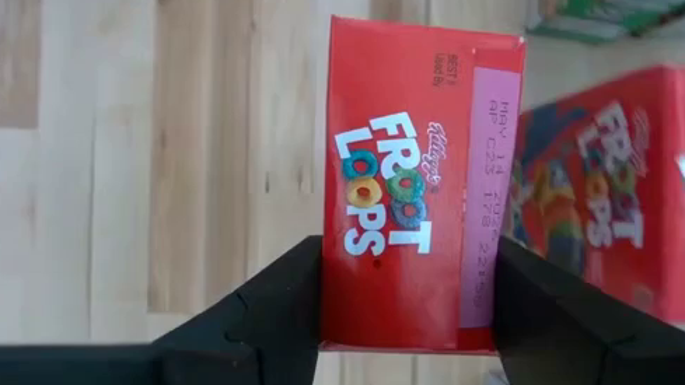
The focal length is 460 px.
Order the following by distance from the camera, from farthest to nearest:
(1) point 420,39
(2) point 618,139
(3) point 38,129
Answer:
(3) point 38,129, (2) point 618,139, (1) point 420,39

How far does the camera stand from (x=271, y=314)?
67 millimetres

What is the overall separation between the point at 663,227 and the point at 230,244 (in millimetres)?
316

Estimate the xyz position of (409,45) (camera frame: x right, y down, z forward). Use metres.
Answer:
(0.013, -0.029, 0.089)

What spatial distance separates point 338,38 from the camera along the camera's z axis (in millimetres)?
90

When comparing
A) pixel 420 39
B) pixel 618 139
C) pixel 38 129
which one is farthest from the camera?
pixel 38 129

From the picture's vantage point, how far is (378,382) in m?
0.387

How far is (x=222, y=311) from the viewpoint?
0.224 feet

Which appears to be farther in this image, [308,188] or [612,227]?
[308,188]

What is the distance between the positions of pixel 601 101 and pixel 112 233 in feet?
1.173

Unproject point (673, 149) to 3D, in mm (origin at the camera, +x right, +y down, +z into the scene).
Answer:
(87, -11, 114)

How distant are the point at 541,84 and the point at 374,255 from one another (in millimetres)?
192

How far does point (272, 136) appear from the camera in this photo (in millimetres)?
378

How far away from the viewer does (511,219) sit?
7.95 inches

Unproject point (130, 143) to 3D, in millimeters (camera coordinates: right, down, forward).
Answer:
(-171, -40, 369)

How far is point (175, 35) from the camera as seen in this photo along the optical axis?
37.1 centimetres

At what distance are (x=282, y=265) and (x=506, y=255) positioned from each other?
1.77 inches

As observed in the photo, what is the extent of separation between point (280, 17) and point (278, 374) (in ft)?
1.171

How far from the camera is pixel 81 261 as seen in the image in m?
0.367

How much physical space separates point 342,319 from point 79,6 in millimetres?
388

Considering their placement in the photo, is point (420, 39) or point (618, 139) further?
point (618, 139)

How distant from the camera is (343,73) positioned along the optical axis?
0.295 feet
